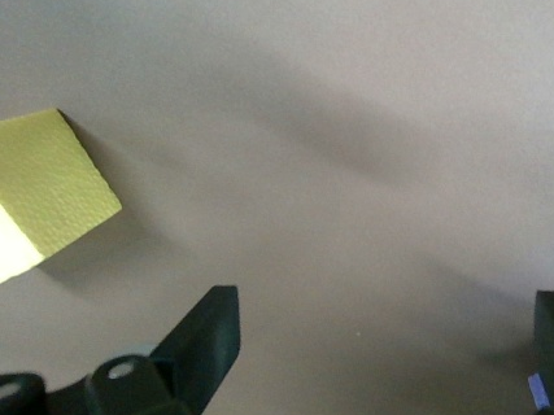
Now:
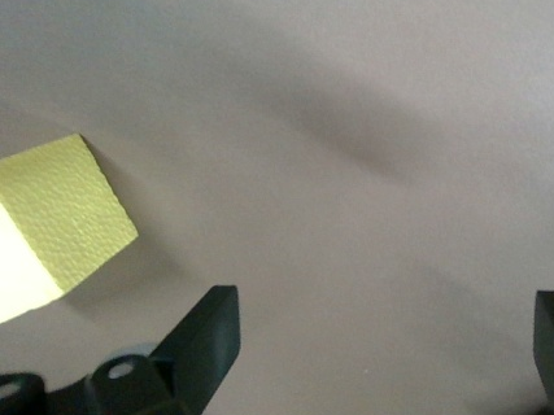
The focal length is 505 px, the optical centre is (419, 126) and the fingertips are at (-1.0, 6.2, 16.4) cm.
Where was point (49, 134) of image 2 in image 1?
[25, 107]
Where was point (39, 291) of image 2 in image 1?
[19, 256]
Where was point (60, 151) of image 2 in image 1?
[36, 123]
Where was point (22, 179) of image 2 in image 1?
out of view
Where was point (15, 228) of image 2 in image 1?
out of view
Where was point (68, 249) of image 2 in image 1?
[47, 217]
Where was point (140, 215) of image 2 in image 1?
[123, 189]
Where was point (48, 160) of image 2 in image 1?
[24, 131]
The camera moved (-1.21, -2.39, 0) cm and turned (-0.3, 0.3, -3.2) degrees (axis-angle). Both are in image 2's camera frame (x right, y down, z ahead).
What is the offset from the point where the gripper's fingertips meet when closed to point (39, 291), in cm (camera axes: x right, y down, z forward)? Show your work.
Match in image 1: (19, 256)
Lens distortion: small
Corrected for the turn = (19, 256) rotated by (0.3, -0.3, 3.2) degrees = (9, 231)
Shift in y = 231 - 291 = -60 px
Pixels from centre = 231 - 126 = 105 px
Depth = (focal length * move down - pixels from centre * move ahead) / shift = (505 * (-2.39) - 105 * 0) / (-60) = (-1206.95 - 0) / (-60) = -1206.95 / (-60) = 20.1 cm
Right of the camera ~ -15.3 cm
Down from the camera ~ 6.7 cm
Offset = (right, down, depth) - fingertips = (-15.3, 6.7, 20.1) - (-1.0, 6.2, 16.4) = (-14.3, 0.5, 3.7) cm
Between the fingers? no
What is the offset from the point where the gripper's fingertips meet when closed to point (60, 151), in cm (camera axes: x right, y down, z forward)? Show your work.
Match in image 1: (36, 123)
Lens distortion: small
Corrected for the turn = (36, 123) rotated by (0.3, -0.3, 3.2) degrees = (33, 99)
Shift in y = 99 - 151 = -52 px
Pixels from centre = 99 - 126 = -27 px
Depth = (focal length * move down - pixels from centre * move ahead) / shift = (505 * (-2.39) - (-27) * 0) / (-52) = (-1206.95 - 0) / (-52) = -1206.95 / (-52) = 23.2 cm
Right of the camera ~ -16.7 cm
Down from the camera ~ 1.2 cm
Offset = (right, down, depth) - fingertips = (-16.7, 1.2, 23.2) - (-1.0, 6.2, 16.4) = (-15.7, -5.0, 6.8) cm
Between the fingers? no
